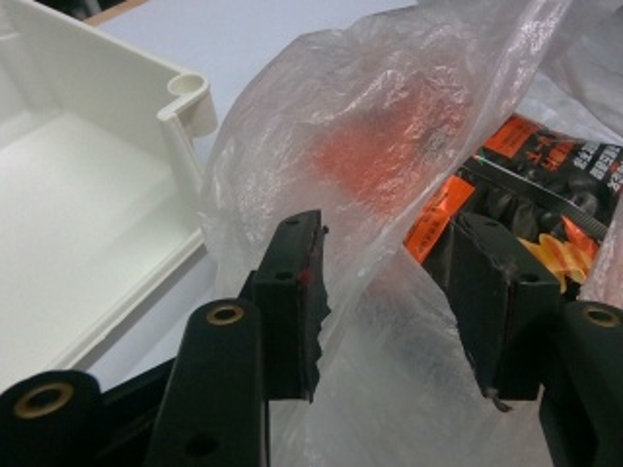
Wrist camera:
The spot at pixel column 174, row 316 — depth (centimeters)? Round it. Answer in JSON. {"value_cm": 22}
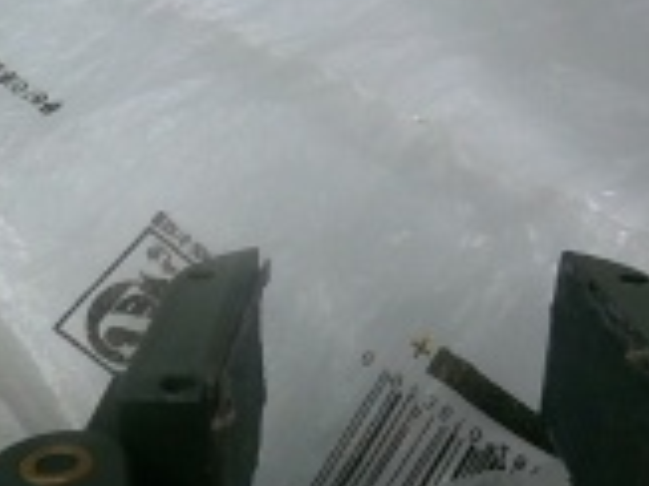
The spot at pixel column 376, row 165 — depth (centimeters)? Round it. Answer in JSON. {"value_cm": 15}
